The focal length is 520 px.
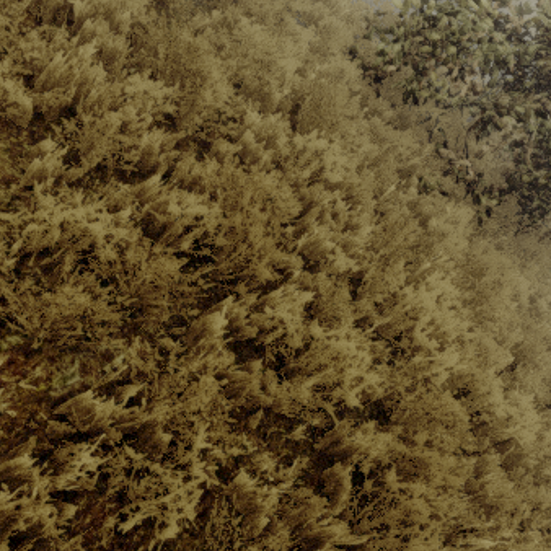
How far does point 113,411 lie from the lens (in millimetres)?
2922

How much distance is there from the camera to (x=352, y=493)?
363 centimetres

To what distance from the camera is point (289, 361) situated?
401 centimetres

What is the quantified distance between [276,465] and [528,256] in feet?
19.2

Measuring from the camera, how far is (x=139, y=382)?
3.10 meters

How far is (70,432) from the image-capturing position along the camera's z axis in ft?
9.26

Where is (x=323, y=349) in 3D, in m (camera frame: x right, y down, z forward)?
(0.38, 0.54, 3.89)

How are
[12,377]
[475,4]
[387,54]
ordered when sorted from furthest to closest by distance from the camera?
[387,54], [475,4], [12,377]

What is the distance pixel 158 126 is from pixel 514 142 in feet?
16.8

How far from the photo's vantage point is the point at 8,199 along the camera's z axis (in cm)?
333

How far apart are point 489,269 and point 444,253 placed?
678mm

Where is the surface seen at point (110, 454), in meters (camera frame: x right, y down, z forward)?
(-0.78, 0.87, 2.81)

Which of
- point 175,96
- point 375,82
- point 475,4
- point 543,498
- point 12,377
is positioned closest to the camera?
point 12,377

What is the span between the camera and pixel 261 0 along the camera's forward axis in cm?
540

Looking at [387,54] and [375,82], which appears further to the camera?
[375,82]

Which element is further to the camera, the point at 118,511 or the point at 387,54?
the point at 387,54

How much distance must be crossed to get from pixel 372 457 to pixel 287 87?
12.0ft

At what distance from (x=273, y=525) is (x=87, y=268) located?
186 centimetres

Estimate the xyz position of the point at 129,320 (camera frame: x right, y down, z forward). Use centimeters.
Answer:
(-85, 26, 341)

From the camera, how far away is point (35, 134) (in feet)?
11.9

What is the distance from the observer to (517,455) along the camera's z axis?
511 cm

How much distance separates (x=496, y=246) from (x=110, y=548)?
6.63m

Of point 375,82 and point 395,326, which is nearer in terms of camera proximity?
point 395,326
